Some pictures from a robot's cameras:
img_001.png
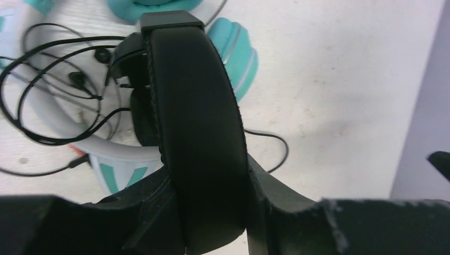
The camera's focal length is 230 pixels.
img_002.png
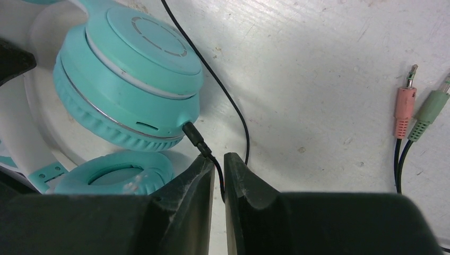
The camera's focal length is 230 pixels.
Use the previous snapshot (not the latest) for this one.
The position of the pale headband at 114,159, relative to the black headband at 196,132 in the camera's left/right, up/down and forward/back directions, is 10 centimetres left, 3 centimetres down and 13 centimetres forward.
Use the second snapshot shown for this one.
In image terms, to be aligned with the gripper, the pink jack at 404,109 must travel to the left.
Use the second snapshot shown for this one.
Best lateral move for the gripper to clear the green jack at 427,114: left.
